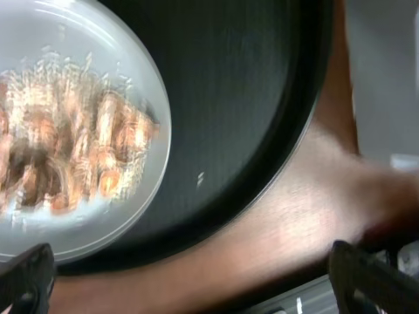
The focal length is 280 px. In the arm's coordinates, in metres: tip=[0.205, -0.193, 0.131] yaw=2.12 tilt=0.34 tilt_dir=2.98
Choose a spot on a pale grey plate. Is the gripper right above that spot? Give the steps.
Pale grey plate: pixel (143, 83)
Spot straight below the gripper: (155, 165)
Error right in the picture: about -0.007 m
Error up in the picture: about 0.063 m
Picture right, in the arm's axes = (cos(yaw), sin(yaw)) = (cos(2.12), sin(2.12)) = (-0.522, 0.853)
Picture up, in the arm's axes = (-sin(yaw), cos(yaw)) = (-0.853, -0.522)
Move = error right * picture right + error up * picture up = -0.007 * (-0.522, 0.853) + 0.063 * (-0.853, -0.522) = (-0.050, -0.039) m
Target = tip + move = (0.205, -0.193) + (-0.050, -0.039) = (0.155, -0.232) m
Distance to move = sqrt((-0.050)^2 + (-0.039)^2) = 0.063 m
Lined up (within 0.02 m)? 0.063 >= 0.02, so no
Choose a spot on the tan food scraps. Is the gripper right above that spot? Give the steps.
Tan food scraps: pixel (45, 149)
Spot straight below the gripper: (155, 165)
Error right in the picture: about -0.076 m
Error up in the picture: about 0.018 m
Picture right, in the arm's axes = (cos(yaw), sin(yaw)) = (cos(2.12), sin(2.12)) = (-0.522, 0.853)
Picture up, in the arm's axes = (-sin(yaw), cos(yaw)) = (-0.853, -0.522)
Move = error right * picture right + error up * picture up = -0.076 * (-0.522, 0.853) + 0.018 * (-0.853, -0.522) = (0.024, -0.074) m
Target = tip + move = (0.205, -0.193) + (0.024, -0.074) = (0.229, -0.267) m
Distance to move = sqrt(0.024^2 + (-0.074)^2) = 0.078 m
Lined up (within 0.02 m)? 0.078 >= 0.02, so no
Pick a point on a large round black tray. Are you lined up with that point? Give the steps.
Large round black tray: pixel (254, 96)
Spot straight below the gripper: (155, 165)
Error right in the picture: about 0.084 m
Error up in the picture: about 0.055 m
Picture right, in the arm's axes = (cos(yaw), sin(yaw)) = (cos(2.12), sin(2.12)) = (-0.522, 0.853)
Picture up, in the arm's axes = (-sin(yaw), cos(yaw)) = (-0.853, -0.522)
Move = error right * picture right + error up * picture up = 0.084 * (-0.522, 0.853) + 0.055 * (-0.853, -0.522) = (-0.091, 0.043) m
Target = tip + move = (0.205, -0.193) + (-0.091, 0.043) = (0.114, -0.150) m
Distance to move = sqrt((-0.091)^2 + 0.043^2) = 0.101 m
Lined up (within 0.02 m)? 0.101 >= 0.02, so no
